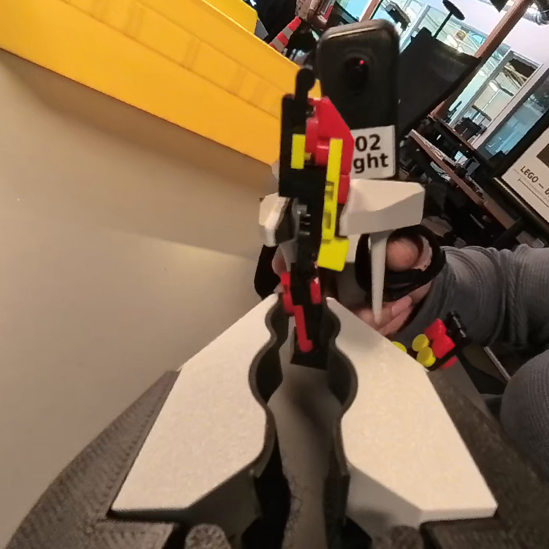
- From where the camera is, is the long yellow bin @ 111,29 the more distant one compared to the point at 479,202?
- Nope
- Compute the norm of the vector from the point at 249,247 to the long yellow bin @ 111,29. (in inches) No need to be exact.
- 8 inches
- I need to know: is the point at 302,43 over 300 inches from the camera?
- Nope
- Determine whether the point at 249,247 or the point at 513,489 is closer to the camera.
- The point at 513,489
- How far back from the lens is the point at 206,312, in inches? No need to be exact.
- 9 inches
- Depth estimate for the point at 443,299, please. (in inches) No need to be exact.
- 13 inches
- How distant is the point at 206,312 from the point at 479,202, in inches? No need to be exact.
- 102 inches
